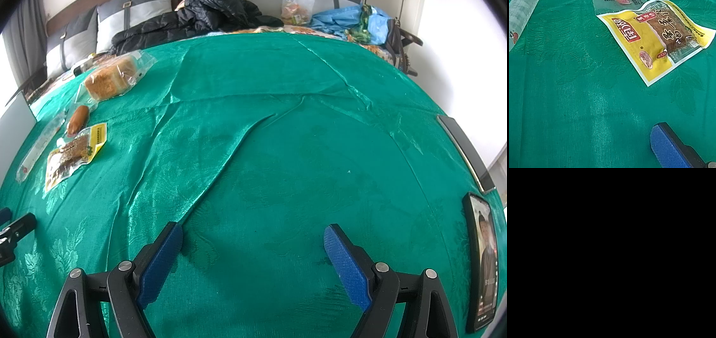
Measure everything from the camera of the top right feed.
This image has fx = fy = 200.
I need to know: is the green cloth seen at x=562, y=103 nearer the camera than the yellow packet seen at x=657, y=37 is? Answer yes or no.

Yes

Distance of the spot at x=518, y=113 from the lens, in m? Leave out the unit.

0.108

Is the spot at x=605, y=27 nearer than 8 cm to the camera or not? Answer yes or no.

No

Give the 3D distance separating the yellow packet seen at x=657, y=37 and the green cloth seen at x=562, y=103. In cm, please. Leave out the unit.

9.0

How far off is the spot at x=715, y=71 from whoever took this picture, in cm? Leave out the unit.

15.9

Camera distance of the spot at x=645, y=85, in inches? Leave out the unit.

5.4

